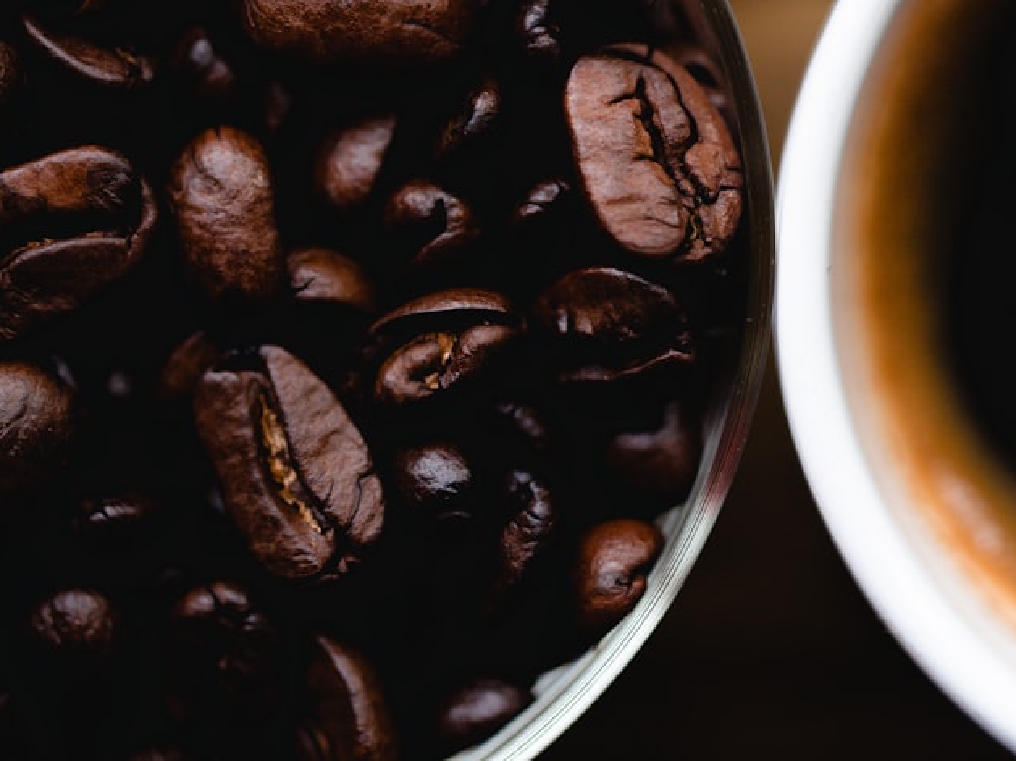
Input: For my lab report, what is the width of the roasted coffee bean at pixel (288, 464)? (Unit: mm)
Output: 7 mm
Input: From the image, estimate how long the roasted coffee bean at pixel (288, 464) really is. (Unit: mm)
Output: 12 mm
